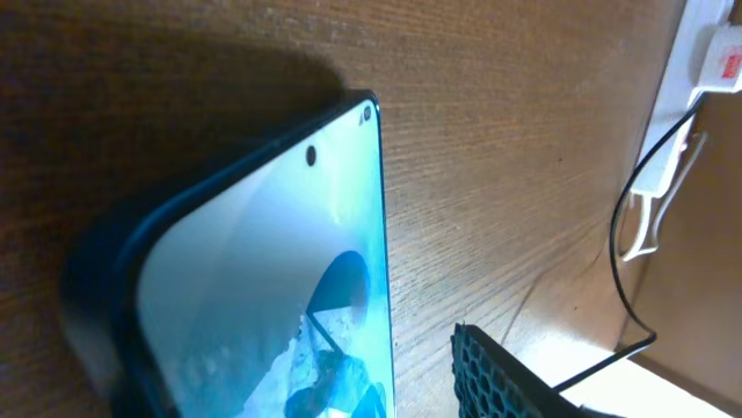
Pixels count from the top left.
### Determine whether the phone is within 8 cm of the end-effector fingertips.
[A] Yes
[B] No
A

